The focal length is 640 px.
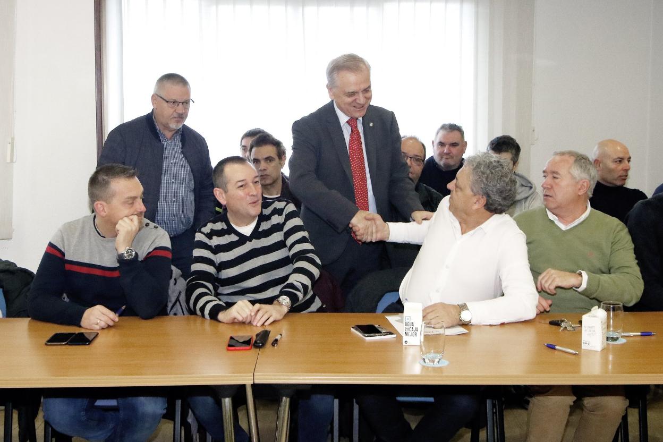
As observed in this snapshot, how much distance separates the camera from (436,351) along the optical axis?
1.97m

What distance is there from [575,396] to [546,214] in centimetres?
83

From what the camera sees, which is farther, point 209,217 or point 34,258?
point 34,258

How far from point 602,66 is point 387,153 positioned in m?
3.40

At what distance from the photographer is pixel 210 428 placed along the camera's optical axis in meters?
2.56

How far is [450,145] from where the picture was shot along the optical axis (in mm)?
4754

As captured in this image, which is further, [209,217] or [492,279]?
[209,217]

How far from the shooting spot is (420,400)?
8.23 feet

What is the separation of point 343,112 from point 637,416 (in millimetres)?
2328

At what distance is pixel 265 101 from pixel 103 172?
124 inches

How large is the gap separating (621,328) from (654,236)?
1.06 meters

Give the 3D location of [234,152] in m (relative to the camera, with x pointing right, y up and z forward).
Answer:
(-0.87, 0.61, 5.66)

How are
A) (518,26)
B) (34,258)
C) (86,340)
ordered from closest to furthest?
(86,340), (34,258), (518,26)

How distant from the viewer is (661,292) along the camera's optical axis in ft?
9.71

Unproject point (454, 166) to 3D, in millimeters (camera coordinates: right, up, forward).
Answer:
(927, 411, 4797)

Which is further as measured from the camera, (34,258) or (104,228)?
(34,258)

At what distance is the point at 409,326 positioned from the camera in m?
2.15

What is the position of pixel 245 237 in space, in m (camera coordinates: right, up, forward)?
(-0.38, -0.07, 2.83)

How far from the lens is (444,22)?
574 cm

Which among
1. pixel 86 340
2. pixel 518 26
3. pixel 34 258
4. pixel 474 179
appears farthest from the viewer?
pixel 518 26

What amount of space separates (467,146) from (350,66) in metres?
2.81

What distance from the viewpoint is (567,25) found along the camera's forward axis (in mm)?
5844

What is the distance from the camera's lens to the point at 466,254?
8.59 ft
